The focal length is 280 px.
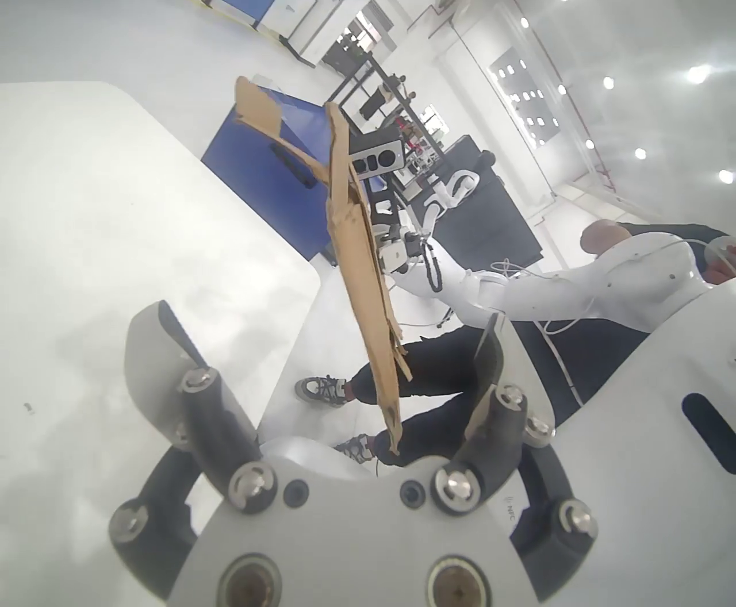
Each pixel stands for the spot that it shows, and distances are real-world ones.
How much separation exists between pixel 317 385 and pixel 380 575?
1.34 meters

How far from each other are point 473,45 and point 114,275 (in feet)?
26.11

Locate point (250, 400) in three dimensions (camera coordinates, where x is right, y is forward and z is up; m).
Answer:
(-0.151, 0.384, -0.138)

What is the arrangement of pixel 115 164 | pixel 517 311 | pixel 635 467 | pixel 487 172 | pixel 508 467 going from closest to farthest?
pixel 508 467
pixel 635 467
pixel 115 164
pixel 517 311
pixel 487 172

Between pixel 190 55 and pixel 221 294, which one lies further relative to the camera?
pixel 190 55

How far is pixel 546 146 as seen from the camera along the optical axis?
603.2 centimetres

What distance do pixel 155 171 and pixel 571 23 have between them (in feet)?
24.14

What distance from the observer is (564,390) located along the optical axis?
25.91 inches

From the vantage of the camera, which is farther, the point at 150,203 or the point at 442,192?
the point at 442,192

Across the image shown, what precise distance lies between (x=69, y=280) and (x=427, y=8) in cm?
807.1

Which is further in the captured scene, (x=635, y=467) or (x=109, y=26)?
(x=109, y=26)

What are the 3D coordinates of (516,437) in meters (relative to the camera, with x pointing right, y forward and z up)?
(0.044, 0.074, -0.037)

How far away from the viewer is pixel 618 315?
401mm

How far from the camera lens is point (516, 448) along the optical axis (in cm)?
7.1

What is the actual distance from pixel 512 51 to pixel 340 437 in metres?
7.92

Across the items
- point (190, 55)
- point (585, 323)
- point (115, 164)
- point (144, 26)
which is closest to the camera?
point (115, 164)

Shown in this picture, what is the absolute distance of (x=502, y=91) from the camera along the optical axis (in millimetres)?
5741

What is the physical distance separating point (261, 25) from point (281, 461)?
6.14 meters

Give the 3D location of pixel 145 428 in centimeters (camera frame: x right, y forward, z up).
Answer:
(-22.4, 27.8, -13.3)

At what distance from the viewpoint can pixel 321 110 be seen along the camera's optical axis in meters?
1.08

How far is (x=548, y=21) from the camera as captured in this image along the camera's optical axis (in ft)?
15.27

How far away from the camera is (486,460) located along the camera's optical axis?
6.6 centimetres

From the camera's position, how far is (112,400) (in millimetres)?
270
